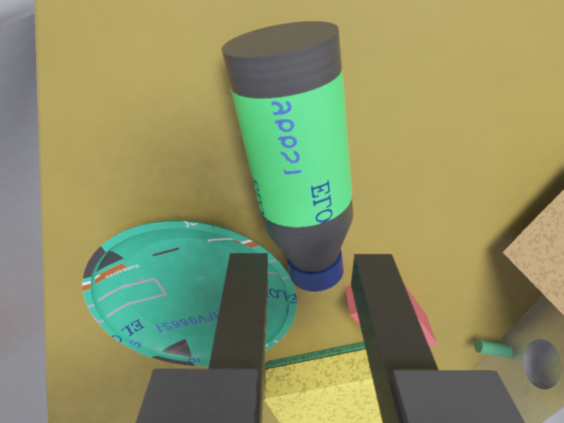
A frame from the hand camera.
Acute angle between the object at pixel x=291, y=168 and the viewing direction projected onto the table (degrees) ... 9
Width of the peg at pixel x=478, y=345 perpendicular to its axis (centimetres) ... 1
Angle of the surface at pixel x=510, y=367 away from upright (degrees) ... 0
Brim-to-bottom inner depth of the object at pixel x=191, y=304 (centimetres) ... 1
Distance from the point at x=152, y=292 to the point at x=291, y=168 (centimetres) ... 15
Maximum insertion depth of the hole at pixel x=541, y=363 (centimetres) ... 1
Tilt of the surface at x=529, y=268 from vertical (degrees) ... 22
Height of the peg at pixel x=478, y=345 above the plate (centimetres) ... 2
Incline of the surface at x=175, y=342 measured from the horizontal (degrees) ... 25
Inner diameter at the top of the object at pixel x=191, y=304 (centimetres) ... 12
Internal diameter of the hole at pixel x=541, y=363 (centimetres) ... 3
